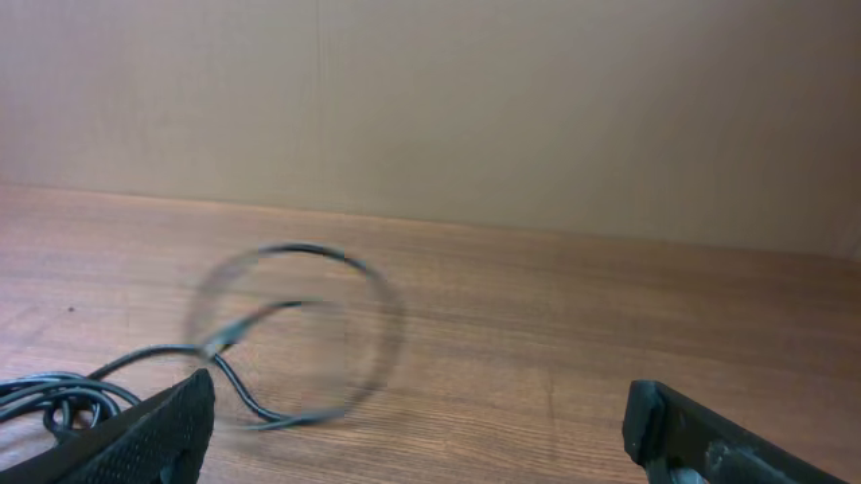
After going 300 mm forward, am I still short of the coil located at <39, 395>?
no
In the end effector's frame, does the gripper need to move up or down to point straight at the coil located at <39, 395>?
It's down.
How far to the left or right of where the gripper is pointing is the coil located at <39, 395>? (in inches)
Something like 10.6 in to the left.
